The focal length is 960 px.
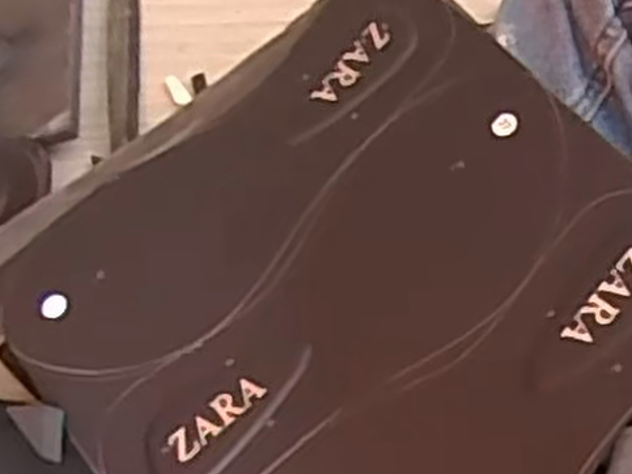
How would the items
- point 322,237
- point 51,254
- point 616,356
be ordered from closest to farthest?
point 616,356, point 322,237, point 51,254

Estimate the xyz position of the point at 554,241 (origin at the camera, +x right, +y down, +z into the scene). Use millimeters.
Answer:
(97, 1, 387)

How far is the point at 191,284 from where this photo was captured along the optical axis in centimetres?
43.9

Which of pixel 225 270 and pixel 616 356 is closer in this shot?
pixel 616 356

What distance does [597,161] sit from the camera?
0.394 m

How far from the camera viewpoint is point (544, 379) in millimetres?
366

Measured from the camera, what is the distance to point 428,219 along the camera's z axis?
1.359 ft

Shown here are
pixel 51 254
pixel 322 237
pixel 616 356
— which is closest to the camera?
pixel 616 356

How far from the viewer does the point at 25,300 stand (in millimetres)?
465

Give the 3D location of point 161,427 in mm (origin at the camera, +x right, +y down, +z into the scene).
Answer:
(-64, 80, 414)

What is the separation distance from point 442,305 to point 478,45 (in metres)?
0.124

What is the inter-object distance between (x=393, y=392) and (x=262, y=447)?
0.191ft

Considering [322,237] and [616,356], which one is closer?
[616,356]

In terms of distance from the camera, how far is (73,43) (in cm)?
61.4

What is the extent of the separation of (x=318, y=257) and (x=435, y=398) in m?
0.085

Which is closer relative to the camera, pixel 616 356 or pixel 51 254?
pixel 616 356

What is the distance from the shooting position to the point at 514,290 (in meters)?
0.386

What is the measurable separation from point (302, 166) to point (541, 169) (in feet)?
0.357

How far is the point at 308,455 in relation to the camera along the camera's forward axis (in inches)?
15.19

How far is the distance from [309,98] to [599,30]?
0.447 ft

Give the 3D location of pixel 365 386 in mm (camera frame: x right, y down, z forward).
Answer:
(20, 61, 391)

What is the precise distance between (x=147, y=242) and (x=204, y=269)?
0.033m

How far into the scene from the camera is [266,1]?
2.097ft
